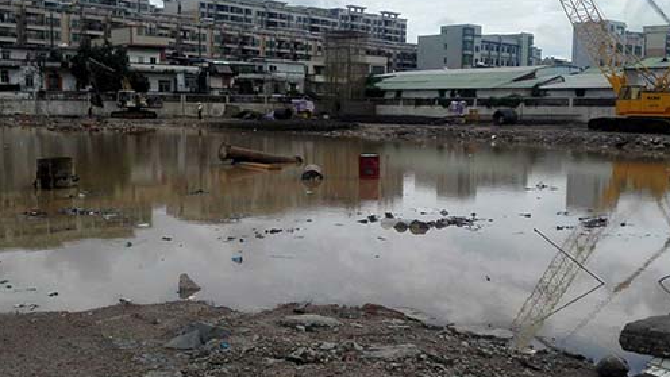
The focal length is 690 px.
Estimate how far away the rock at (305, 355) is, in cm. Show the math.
Endpoints: (285, 357), (319, 354)
True span ≈ 28.7 cm
Span in the image = √((319 - 285)² + (357 - 354)²) = 34 px
Distance from the camera = focal length · true span / span in the image = 690 · 28.7 / 34 = 582.4 cm
